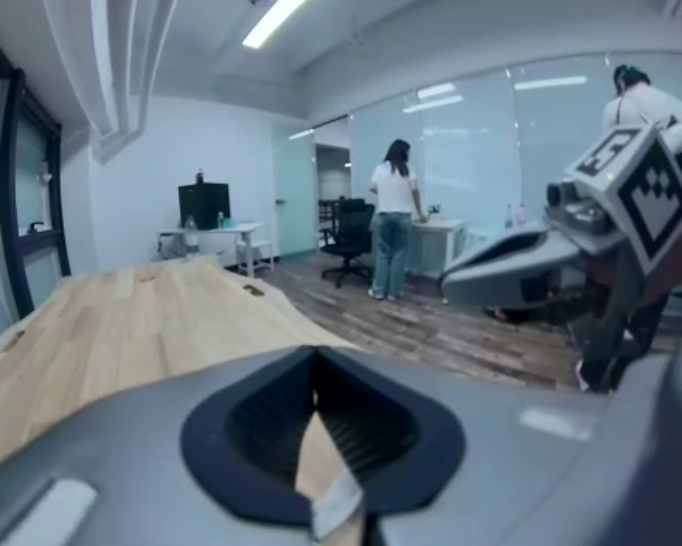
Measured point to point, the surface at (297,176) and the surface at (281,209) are 0.7 m apart.
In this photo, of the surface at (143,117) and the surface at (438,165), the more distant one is the surface at (438,165).
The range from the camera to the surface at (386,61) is 2.5 m.
